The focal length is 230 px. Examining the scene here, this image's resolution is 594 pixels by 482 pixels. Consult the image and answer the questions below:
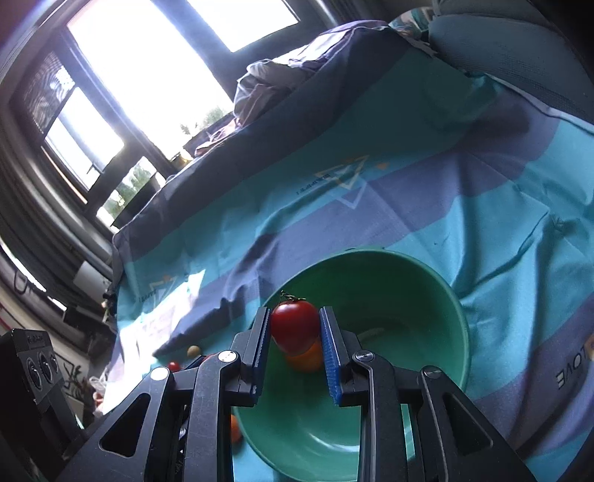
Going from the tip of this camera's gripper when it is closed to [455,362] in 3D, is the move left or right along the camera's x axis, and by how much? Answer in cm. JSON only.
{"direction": "right", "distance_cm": 11.0}

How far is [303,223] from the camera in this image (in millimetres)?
425

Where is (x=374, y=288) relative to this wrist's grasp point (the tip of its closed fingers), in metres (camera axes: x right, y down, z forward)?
(0.080, -0.001, 0.095)

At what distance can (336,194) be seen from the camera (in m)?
0.432

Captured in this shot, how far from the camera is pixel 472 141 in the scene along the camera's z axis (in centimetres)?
31.9

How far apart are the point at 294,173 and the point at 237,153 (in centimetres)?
17.2

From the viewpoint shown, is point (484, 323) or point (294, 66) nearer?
point (484, 323)

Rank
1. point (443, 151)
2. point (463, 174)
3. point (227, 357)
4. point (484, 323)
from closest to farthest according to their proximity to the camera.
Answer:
point (227, 357)
point (484, 323)
point (463, 174)
point (443, 151)

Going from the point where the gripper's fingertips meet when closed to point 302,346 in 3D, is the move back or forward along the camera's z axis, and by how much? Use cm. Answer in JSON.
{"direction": "back", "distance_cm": 1.8}

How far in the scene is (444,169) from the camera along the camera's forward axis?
329mm

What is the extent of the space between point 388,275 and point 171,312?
1.622ft

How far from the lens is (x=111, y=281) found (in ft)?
3.481

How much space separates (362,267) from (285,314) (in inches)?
5.06

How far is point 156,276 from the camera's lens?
0.624 metres

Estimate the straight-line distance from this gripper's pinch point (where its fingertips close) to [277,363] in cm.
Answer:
13.3

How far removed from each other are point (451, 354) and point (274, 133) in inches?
23.09

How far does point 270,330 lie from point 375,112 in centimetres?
53.8

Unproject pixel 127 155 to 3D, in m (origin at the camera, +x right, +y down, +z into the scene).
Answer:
(-0.958, -0.564, 0.956)

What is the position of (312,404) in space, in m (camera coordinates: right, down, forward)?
(0.018, 0.158, 0.204)

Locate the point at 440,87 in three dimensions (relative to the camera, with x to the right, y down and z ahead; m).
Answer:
(0.320, -0.370, 0.328)

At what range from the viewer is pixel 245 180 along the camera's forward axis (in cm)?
58.2

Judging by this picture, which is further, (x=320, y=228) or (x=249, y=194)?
(x=249, y=194)

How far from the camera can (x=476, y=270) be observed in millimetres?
200

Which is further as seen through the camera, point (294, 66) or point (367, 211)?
point (294, 66)

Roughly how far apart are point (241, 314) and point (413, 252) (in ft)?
0.847

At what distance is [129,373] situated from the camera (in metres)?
0.413

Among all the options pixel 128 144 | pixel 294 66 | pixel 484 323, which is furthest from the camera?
pixel 128 144
